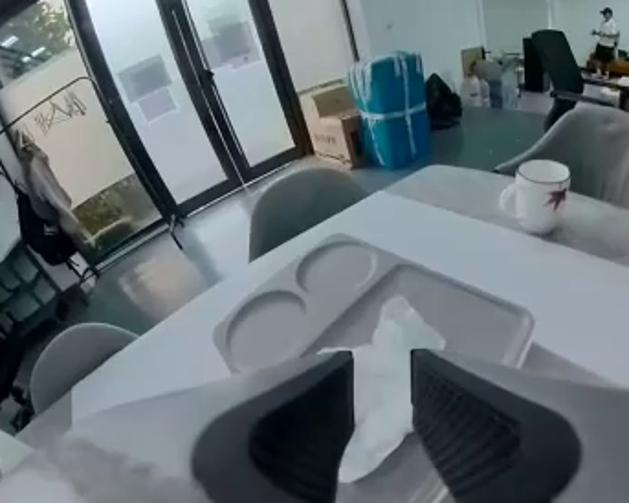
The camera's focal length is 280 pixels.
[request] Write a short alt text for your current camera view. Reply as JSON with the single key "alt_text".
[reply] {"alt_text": "Two dark gripper fingers at a crumpled white tissue over a grey divided tray on a white table, with chairs and glass doors behind."}
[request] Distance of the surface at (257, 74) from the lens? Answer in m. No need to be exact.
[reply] 2.3
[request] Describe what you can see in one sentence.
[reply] My gripper is over a white table with a grey compartment tray and a white tissue, while a mug with a red leaf design, grey chairs, a blue wrapped bundle, cardboard boxes and glass doors are further back.
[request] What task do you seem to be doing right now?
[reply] I seem to be picking up a crumpled tissue from the tray or putting it down there.
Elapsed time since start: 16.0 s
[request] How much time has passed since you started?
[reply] 16.0 seconds
